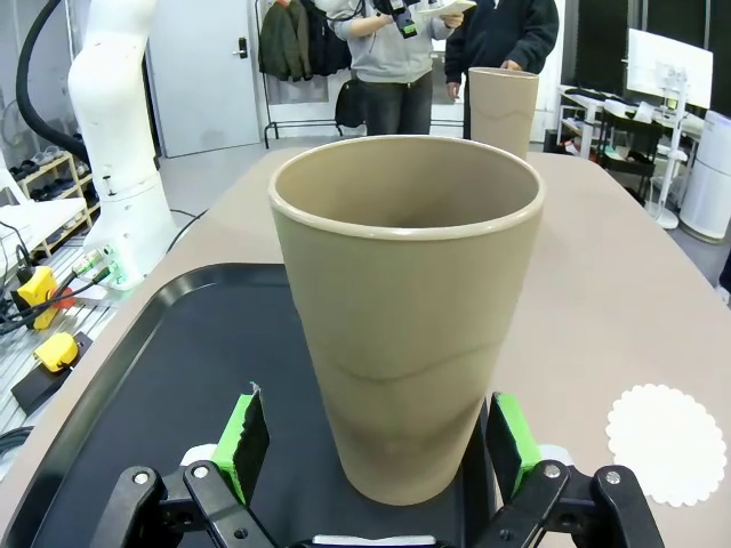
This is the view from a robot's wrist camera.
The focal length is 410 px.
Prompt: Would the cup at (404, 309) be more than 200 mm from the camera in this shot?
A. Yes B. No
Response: B. No

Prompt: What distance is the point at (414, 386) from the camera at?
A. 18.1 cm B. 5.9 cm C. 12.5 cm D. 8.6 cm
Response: C. 12.5 cm

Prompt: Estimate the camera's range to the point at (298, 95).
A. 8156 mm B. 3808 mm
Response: B. 3808 mm

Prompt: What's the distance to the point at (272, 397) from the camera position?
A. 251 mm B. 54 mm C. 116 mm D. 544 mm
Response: A. 251 mm

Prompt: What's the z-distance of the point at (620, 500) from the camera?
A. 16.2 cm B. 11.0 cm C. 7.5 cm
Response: C. 7.5 cm

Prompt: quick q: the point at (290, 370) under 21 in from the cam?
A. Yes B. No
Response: A. Yes

